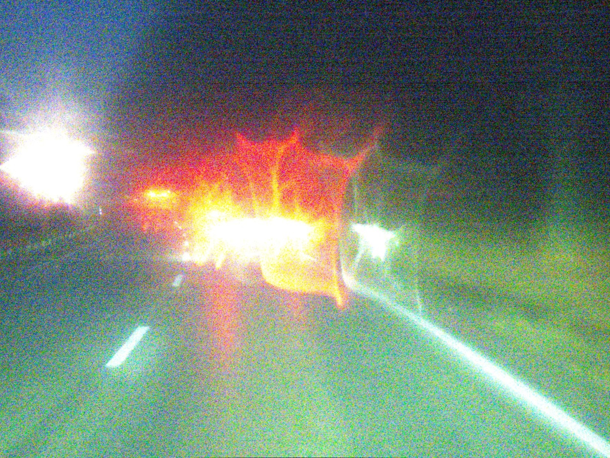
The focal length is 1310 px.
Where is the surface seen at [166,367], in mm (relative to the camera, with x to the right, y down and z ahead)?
(-1356, 1348, 12781)

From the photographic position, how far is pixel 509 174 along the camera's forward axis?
129 feet

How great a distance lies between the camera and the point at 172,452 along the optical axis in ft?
27.5

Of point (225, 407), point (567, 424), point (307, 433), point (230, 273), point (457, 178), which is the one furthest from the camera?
point (457, 178)

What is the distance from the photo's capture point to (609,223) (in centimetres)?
2524

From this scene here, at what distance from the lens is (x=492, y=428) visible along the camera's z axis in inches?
357

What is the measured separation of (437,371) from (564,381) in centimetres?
153

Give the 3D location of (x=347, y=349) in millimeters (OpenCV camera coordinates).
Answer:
(468, 1305, 14227)

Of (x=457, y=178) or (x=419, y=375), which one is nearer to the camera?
(x=419, y=375)

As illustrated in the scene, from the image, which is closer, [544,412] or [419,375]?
[544,412]

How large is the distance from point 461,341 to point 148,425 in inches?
250

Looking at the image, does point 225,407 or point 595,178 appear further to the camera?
point 595,178

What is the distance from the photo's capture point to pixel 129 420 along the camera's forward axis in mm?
9392

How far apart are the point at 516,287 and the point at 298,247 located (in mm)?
7768

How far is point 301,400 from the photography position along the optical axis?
10483mm

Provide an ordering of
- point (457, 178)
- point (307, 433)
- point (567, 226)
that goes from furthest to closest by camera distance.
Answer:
point (457, 178) → point (567, 226) → point (307, 433)

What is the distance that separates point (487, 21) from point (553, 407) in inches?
888

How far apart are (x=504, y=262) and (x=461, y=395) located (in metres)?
14.4

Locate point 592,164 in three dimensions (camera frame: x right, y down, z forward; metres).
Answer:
(5.29, -1.17, 24.14)

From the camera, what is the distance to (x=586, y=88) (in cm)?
2369

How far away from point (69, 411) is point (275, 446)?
2.06m

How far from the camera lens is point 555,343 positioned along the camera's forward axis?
13207 millimetres

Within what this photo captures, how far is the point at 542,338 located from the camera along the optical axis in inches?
530
